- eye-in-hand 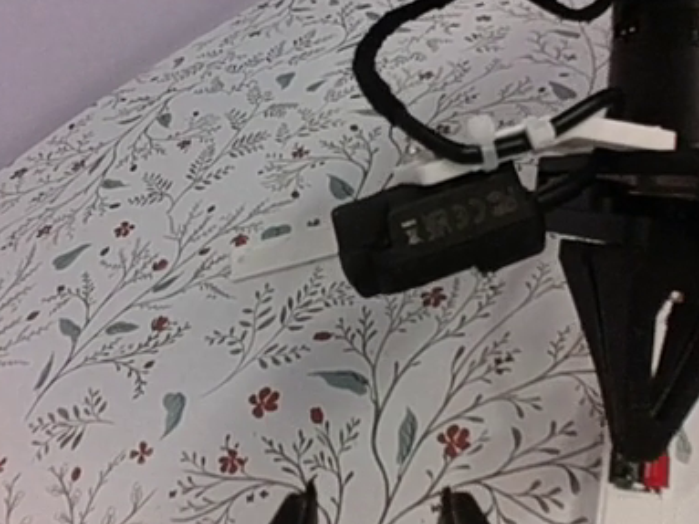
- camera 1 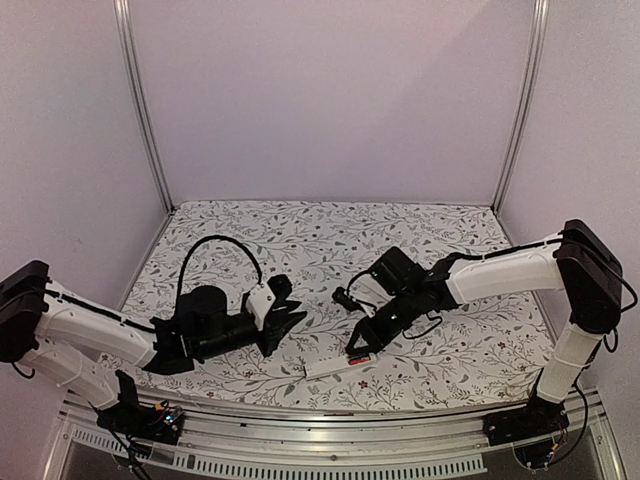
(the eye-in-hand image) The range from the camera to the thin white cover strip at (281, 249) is 38 cm.
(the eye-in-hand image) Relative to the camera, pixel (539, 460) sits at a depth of 25 cm.
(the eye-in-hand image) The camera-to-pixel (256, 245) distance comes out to 39 cm.
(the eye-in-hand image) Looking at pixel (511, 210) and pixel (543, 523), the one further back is pixel (543, 523).
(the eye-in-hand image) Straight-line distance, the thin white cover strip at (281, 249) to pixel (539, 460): 20 cm.
